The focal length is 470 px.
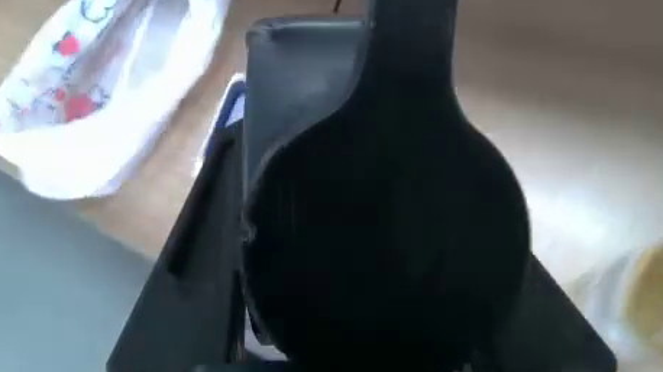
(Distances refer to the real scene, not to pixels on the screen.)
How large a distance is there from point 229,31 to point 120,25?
5.69 inches

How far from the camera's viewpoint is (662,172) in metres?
0.404

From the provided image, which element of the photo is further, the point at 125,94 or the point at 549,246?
the point at 125,94

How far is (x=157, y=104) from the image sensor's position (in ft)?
1.563

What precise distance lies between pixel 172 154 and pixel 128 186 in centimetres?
6.1

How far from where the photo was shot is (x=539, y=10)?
47.2cm

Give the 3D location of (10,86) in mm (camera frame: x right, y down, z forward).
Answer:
(-357, -111, 485)

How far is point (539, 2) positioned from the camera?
0.475 meters

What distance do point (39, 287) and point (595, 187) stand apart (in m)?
1.472

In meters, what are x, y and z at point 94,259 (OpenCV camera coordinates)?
(-0.696, 0.217, 1.336)

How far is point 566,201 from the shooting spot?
0.411m

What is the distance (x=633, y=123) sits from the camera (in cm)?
42.1

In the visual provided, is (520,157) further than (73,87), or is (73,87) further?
(73,87)

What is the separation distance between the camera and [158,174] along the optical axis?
0.499 meters

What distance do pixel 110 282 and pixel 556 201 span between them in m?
1.233

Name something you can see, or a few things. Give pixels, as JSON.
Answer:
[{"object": "dark container", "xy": [384, 204]}]

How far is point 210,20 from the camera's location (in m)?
0.480
